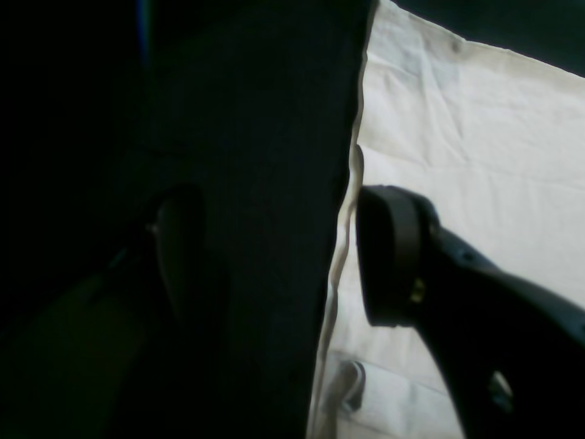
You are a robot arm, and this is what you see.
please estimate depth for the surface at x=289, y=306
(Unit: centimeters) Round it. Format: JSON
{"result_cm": 21}
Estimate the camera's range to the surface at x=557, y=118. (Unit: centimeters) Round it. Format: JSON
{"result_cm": 27}
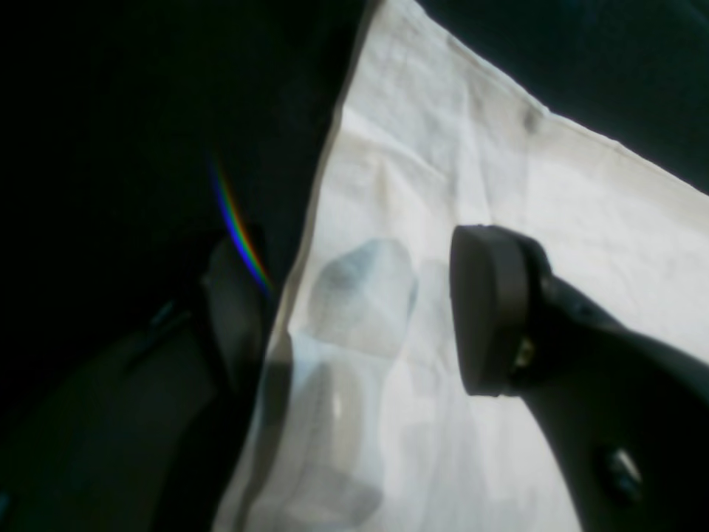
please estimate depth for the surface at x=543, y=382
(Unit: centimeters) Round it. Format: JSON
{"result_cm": 8}
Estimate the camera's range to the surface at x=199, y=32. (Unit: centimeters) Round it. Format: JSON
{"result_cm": 11}
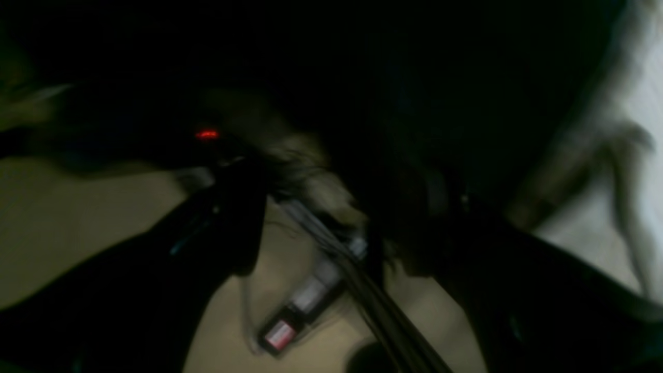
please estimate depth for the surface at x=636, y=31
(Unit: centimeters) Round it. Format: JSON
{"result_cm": 16}
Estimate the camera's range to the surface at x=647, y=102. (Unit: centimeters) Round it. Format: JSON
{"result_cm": 16}
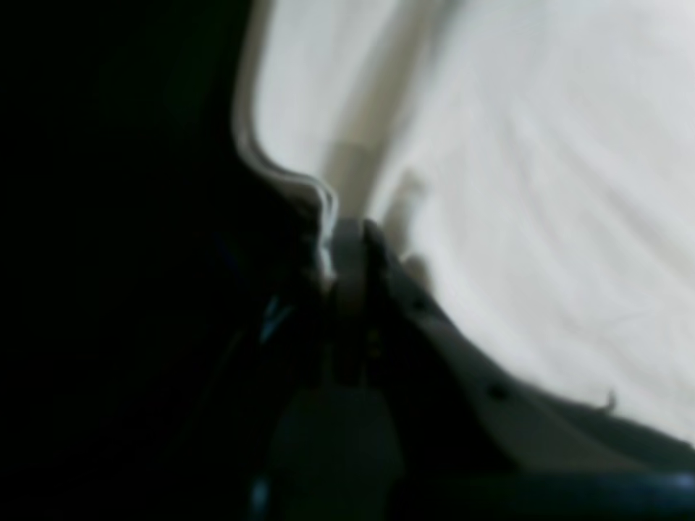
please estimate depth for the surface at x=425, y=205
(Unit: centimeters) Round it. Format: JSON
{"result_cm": 15}
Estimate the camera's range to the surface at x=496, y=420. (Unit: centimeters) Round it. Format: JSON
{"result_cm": 6}
